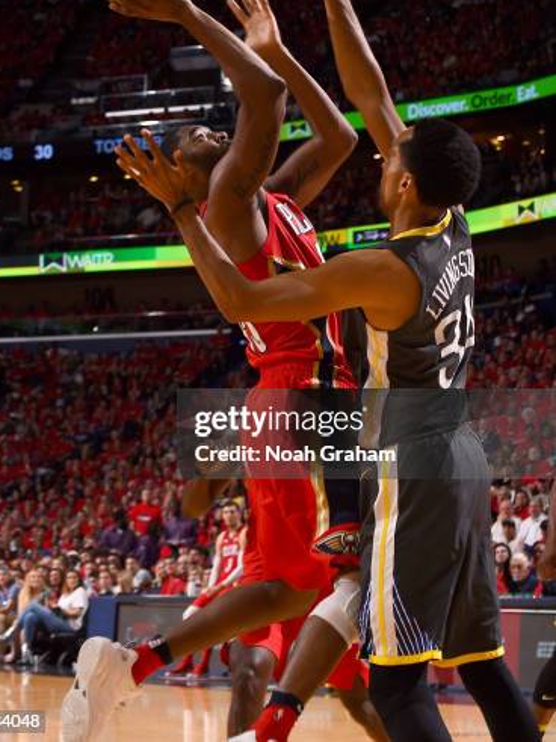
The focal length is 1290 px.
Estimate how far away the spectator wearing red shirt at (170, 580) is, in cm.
1246.1
